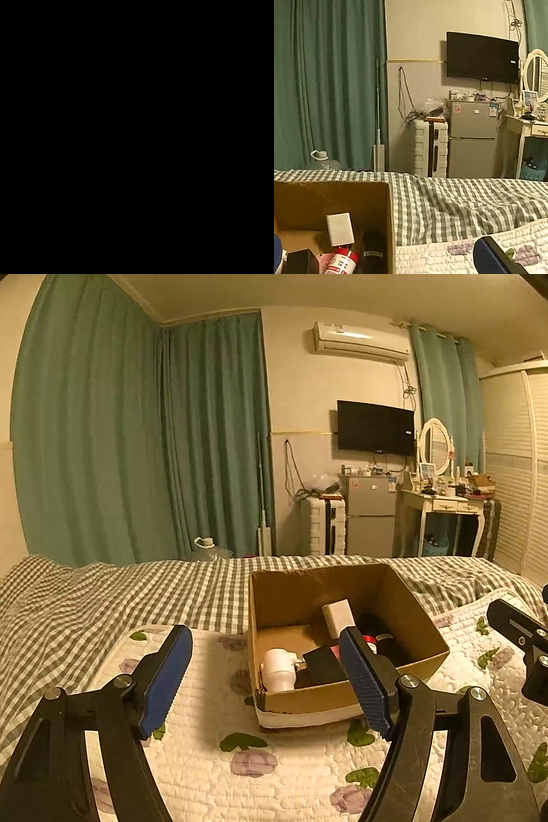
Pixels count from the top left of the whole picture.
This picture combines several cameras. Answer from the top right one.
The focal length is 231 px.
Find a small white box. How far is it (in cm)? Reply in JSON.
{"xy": [339, 228], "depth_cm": 36.6}
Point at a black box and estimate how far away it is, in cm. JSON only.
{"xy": [303, 265], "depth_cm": 29.0}
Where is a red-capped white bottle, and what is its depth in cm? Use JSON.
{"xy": [340, 265], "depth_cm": 29.3}
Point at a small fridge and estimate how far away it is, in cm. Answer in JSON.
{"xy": [472, 142], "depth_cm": 177.1}
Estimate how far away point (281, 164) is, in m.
1.947
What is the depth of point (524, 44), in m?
1.709
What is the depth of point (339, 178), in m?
0.584
